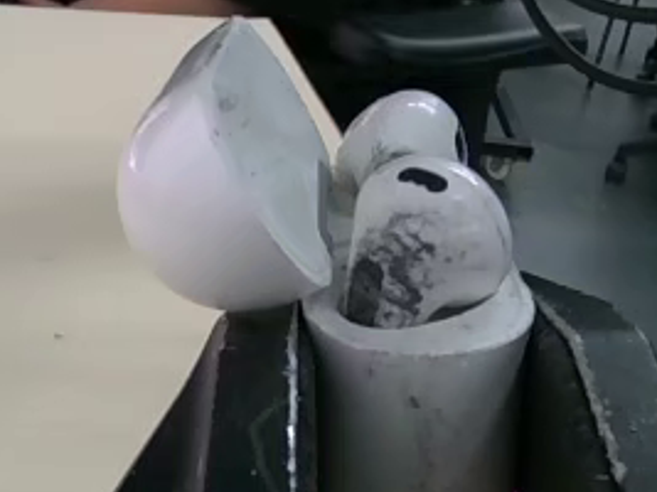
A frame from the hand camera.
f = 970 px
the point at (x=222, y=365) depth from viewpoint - 0.075 m.
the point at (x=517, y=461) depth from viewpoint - 0.084 m.
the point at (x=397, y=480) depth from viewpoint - 0.080 m.
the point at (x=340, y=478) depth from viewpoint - 0.083 m.
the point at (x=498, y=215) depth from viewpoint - 0.083 m.
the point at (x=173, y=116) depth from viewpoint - 0.078 m.
